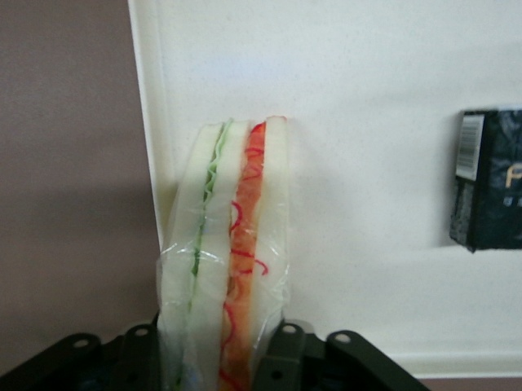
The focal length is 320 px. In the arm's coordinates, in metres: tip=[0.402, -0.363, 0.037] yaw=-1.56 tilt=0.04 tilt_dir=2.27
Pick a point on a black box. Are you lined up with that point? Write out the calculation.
Black box: pixel (489, 180)
Where the gripper would land: (245, 270)
Gap right in the picture ≈ 0.128 m
Gap up in the picture ≈ 0.061 m
Picture right, in the arm's axes = (cos(yaw), sin(yaw)) = (cos(-1.56), sin(-1.56)) = (0.011, -1.000)
Picture up, in the arm's axes = (-sin(yaw), cos(yaw)) = (1.000, 0.011)
Move = gap right × picture right + gap up × picture up = 0.128 × (0.011, -1.000) + 0.061 × (1.000, 0.011) = (0.062, -0.127) m
Goal = tip + move = (0.402, -0.363) + (0.062, -0.127) = (0.464, -0.490) m
Distance to move = √(0.062² + (-0.127)²) = 0.141 m
Lined up (within 0.02 m)? 0.141 ≥ 0.02, so no
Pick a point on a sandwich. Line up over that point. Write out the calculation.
Sandwich: pixel (232, 245)
Where the gripper would land: (245, 270)
Gap right in the picture ≈ 0.002 m
Gap up in the picture ≈ 0.044 m
Picture right, in the arm's axes = (cos(yaw), sin(yaw)) = (cos(-1.56), sin(-1.56)) = (0.011, -1.000)
Picture up, in the arm's axes = (-sin(yaw), cos(yaw)) = (1.000, 0.011)
Move = gap right × picture right + gap up × picture up = 0.002 × (0.011, -1.000) + 0.044 × (1.000, 0.011) = (0.044, -0.002) m
Goal = tip + move = (0.402, -0.363) + (0.044, -0.002) = (0.446, -0.365) m
Distance to move = √(0.044² + (-0.002)²) = 0.044 m
Lined up before moving (within 0.02 m)? 0.044 ≥ 0.02, so no
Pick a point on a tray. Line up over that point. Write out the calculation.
Tray: pixel (367, 122)
Where the gripper would land: (245, 270)
Gap right in the picture ≈ 0.071 m
Gap up in the picture ≈ 0.090 m
Picture right, in the arm's axes = (cos(yaw), sin(yaw)) = (cos(-1.56), sin(-1.56)) = (0.011, -1.000)
Picture up, in the arm's axes = (-sin(yaw), cos(yaw)) = (1.000, 0.011)
Move = gap right × picture right + gap up × picture up = 0.071 × (0.011, -1.000) + 0.090 × (1.000, 0.011) = (0.091, -0.070) m
Goal = tip + move = (0.402, -0.363) + (0.091, -0.070) = (0.493, -0.433) m
Distance to move = √(0.091² + (-0.070)²) = 0.115 m
Lined up before moving (within 0.02 m)? 0.115 ≥ 0.02, so no
